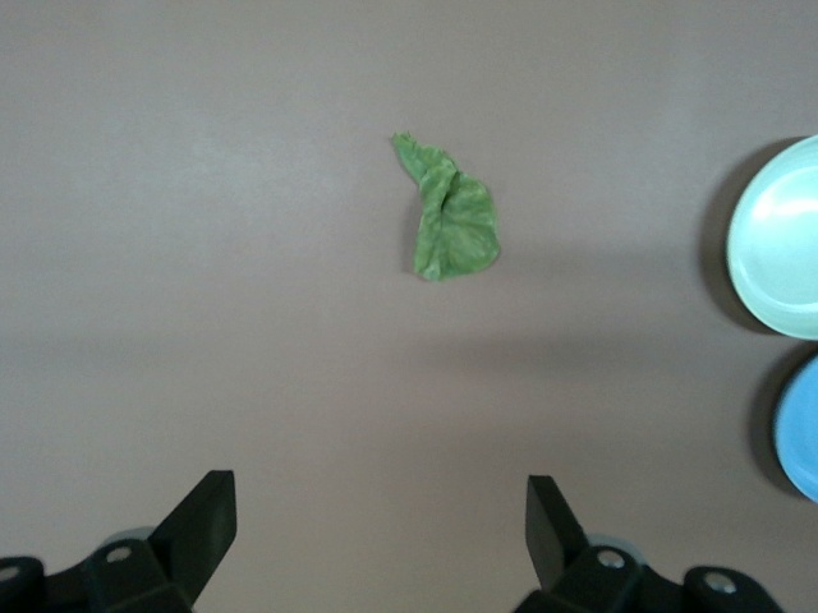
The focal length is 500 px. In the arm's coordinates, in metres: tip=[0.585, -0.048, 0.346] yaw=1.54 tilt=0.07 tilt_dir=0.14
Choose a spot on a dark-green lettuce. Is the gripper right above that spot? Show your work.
Dark-green lettuce: pixel (447, 215)
Going straight down, the gripper lands at: (399, 321)
Offset right in the image ≈ 0.050 m
Offset up in the image ≈ 0.106 m
Image right, in the arm's axes = (cos(yaw), sin(yaw)) = (cos(1.54), sin(1.54)) = (0.031, 1.000)
Image up, in the arm's axes = (-sin(yaw), cos(yaw)) = (-1.000, 0.031)
Move = offset right × image right + offset up × image up = 0.050 × (0.031, 1.000) + 0.106 × (-1.000, 0.031) = (-0.104, 0.053) m
Goal = tip + move = (0.585, -0.048) + (-0.104, 0.053) = (0.481, 0.005) m
Length of the move = √((-0.104)² + 0.053²) = 0.117 m
Lined up (within 0.02 m)? 0.117 ≥ 0.02, so no
